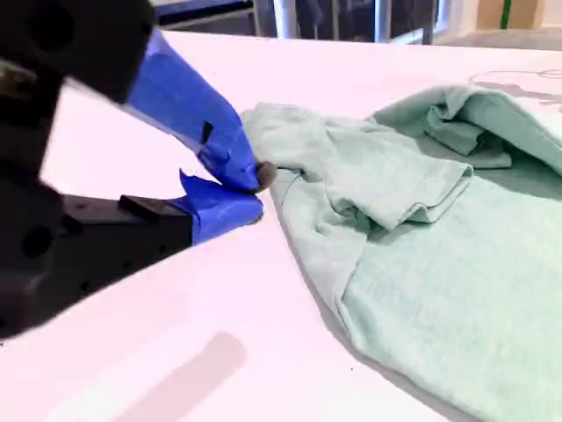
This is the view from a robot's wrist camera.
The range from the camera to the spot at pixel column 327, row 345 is 5.6 in.
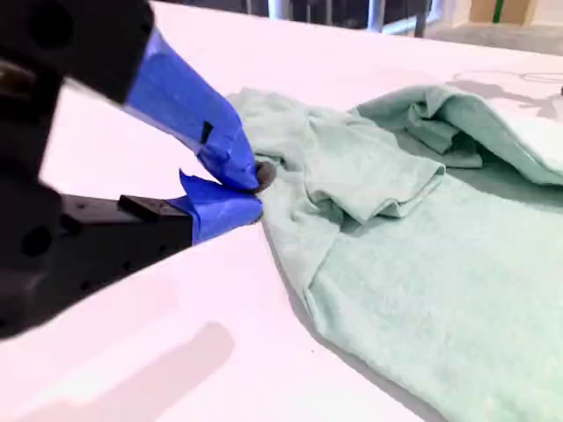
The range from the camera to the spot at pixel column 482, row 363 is 5.5 in.
